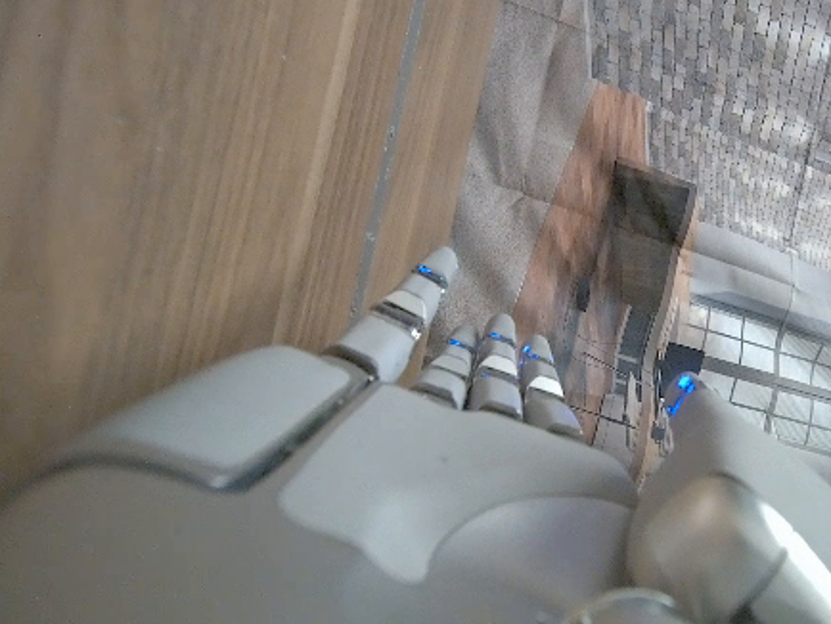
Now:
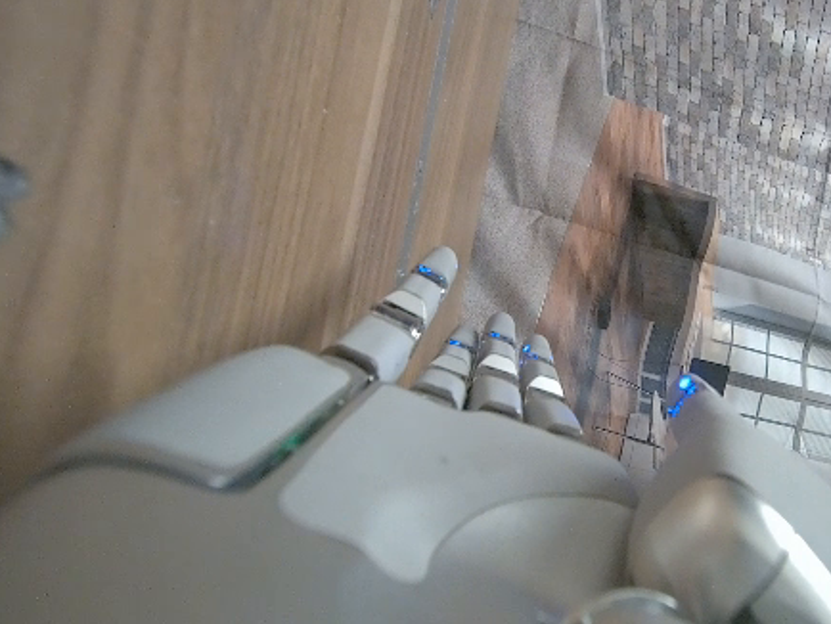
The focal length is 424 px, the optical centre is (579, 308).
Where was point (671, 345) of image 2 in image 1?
[648, 329]
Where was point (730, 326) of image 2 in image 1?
[706, 312]
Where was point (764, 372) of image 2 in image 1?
[738, 358]
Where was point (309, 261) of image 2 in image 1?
[267, 207]
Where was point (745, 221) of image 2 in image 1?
[724, 209]
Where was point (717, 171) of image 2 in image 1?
[698, 158]
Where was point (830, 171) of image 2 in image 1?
[809, 163]
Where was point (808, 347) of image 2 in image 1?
[782, 335]
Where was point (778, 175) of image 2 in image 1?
[758, 165]
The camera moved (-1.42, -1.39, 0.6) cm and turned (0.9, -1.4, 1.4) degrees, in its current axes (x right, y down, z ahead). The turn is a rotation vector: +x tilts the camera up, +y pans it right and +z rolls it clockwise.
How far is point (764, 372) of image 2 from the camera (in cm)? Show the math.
Match in image 1: (738, 358)
Lens distortion: small
Without the rotation = (738, 358) rotated by (-0.9, 1.4, -1.4) degrees = (752, 361)
Parallax in x = 752 - 764 = -12 px
Pixels from centre = 752 - 579 = 173 px
Depth = (focal length × move right - pixels from centre × move ahead) / parallax = (424 × (-1.42) - 173 × 0.6) / (-12) = (-602.08 - 103.8) / (-12) = -705.88 / (-12) = 58.8 cm
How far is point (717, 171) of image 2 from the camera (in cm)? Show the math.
Match in image 1: (698, 158)
Lens distortion: small, but non-square pixels can throw off triangulation
Depth ≈ 59.5 cm
